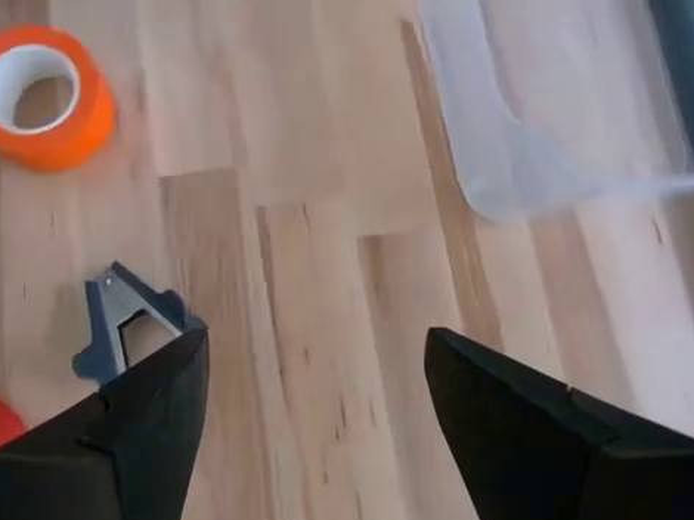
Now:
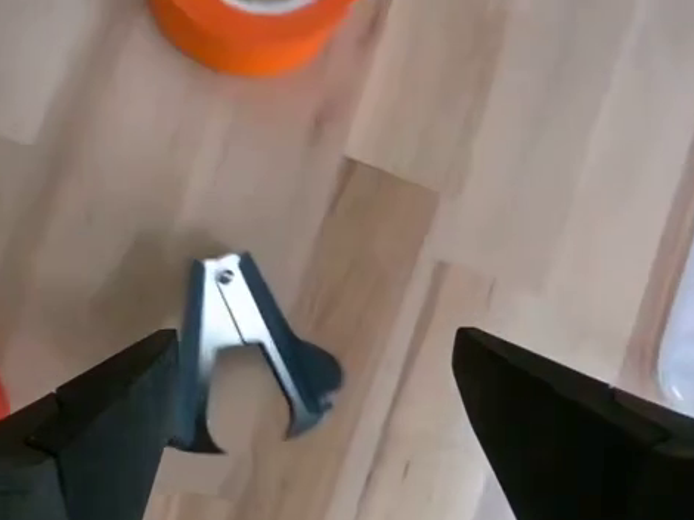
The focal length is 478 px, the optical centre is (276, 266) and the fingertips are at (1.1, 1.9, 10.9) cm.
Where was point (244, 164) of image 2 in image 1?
[99, 214]
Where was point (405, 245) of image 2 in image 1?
[227, 209]
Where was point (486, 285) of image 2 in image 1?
[300, 207]
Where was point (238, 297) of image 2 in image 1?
[120, 290]
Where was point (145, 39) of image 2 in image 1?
[11, 176]
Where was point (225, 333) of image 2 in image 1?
[120, 315]
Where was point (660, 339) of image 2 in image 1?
[455, 170]
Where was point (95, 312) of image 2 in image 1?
[48, 343]
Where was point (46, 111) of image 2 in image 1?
out of view
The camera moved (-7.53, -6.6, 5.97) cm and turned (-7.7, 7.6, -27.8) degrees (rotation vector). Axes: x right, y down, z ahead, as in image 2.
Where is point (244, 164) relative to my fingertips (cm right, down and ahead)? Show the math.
Match in image 1: (99, 214)
Lens distortion: small
Corrected for the turn = (99, 214) rotated by (7.7, -7.6, 27.8) degrees = (83, 44)
Parallax in x = 83 - 244 = -161 px
Pixels from centre = 83 - 276 = -193 px
Depth = (focal length * move right - pixels from centre * move ahead) / parallax = (478 * (-7.53) - (-193) * 5.97) / (-161) = (-3599.34 - (-1152.21)) / (-161) = -2447.13 / (-161) = 15.2 cm
Right of the camera = (x - centre x) * depth / focal length = (244 - 276) * 15.2 / 478 = -1.0 cm
Down from the camera = (y - centre y) * depth / focal length = (164 - 266) * 15.2 / 478 = -3.2 cm
Offset = (right, down, depth) - fingertips = (-1.0, -3.2, 15.2) - (1.1, 1.9, 10.9) = (-2.1, -5.1, 4.3) cm
Between the fingers? no
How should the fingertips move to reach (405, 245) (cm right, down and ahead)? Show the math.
Match in image 1: (227, 209)
Lens distortion: small
Corrected for the turn = (227, 209) rotated by (7.7, -7.6, 27.8) degrees = (212, 110)
Parallax in x = 212 - 405 = -193 px
Pixels from centre = 212 - 276 = -64 px
Depth = (focal length * move right - pixels from centre * move ahead) / parallax = (478 * (-7.53) - (-64) * 5.97) / (-193) = (-3599.34 - (-382.08)) / (-193) = -3217.26 / (-193) = 16.7 cm
Right of the camera = (x - centre x) * depth / focal length = (405 - 276) * 16.7 / 478 = 4.5 cm
Down from the camera = (y - centre y) * depth / focal length = (245 - 266) * 16.7 / 478 = -0.7 cm
Offset = (right, down, depth) - fingertips = (4.5, -0.7, 16.7) - (1.1, 1.9, 10.9) = (3.4, -2.6, 5.8) cm
Between the fingers? no
